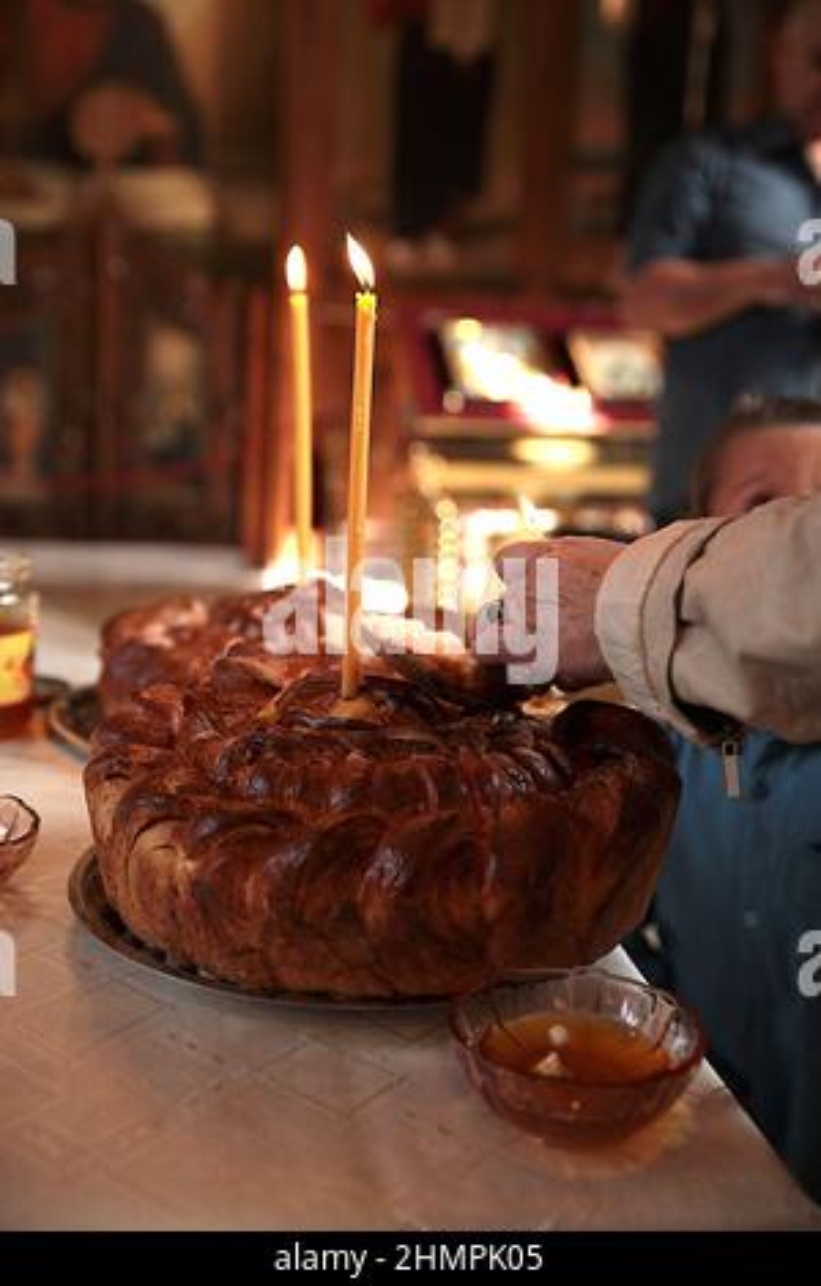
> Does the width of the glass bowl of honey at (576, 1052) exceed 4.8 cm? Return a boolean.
true
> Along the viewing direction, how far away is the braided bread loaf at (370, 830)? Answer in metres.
Around 1.202 m.
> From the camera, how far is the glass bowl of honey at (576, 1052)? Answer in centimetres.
It's about 115.2 cm away.
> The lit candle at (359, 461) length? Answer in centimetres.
Roughly 23.4 cm.
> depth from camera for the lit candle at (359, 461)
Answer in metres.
About 1.256 m.
